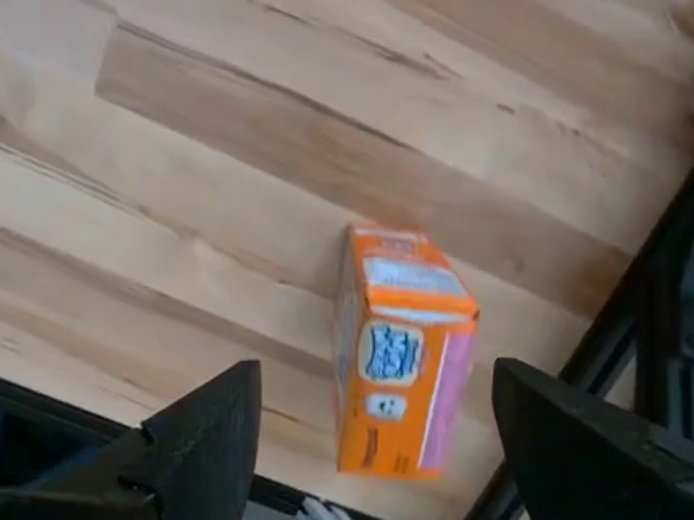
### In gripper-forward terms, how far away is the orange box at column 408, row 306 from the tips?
66 mm

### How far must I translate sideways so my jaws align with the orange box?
Right 14 mm

